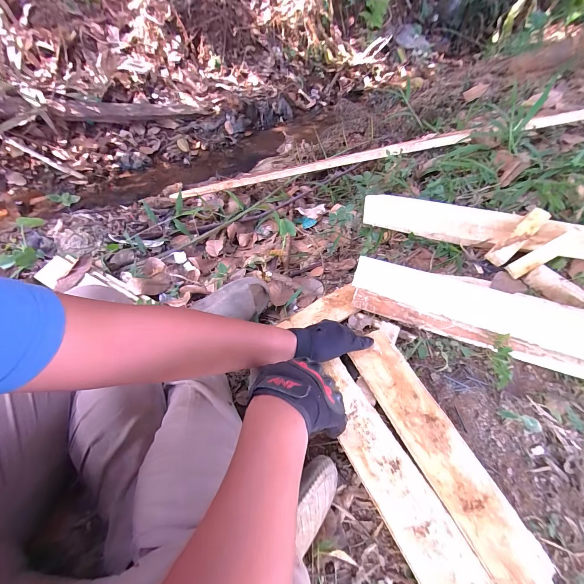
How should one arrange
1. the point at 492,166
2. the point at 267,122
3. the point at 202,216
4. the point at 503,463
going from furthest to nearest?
the point at 267,122 > the point at 202,216 > the point at 492,166 > the point at 503,463

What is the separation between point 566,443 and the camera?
0.550 metres

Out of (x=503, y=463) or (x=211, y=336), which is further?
(x=503, y=463)

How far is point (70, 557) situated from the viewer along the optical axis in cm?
40.7

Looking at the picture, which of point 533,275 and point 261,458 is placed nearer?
point 261,458

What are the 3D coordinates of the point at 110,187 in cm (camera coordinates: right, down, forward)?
(-91.3, -52.9, 149.0)

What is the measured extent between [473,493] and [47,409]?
24.71 inches

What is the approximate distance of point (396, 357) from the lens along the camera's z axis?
0.527 metres

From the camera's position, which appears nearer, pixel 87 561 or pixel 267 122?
pixel 87 561

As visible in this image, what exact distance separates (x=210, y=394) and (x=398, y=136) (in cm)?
142.7

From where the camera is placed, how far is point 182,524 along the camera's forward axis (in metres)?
0.286

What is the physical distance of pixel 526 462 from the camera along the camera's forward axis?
1.711ft

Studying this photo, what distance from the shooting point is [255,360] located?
0.417 metres

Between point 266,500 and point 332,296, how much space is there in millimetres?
521

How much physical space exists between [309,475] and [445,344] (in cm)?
39.9

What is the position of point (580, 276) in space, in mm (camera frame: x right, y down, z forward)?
(707, -39, 726)

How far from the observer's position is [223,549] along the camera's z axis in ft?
0.680

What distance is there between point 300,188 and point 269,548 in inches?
49.84

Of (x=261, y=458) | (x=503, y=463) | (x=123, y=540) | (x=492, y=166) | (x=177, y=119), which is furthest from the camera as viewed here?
(x=177, y=119)

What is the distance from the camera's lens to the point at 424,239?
2.652 feet

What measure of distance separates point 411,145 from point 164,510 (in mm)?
1153

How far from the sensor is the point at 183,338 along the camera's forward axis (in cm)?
35.1

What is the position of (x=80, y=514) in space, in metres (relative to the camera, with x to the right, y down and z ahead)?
(-0.309, 0.324, 0.432)
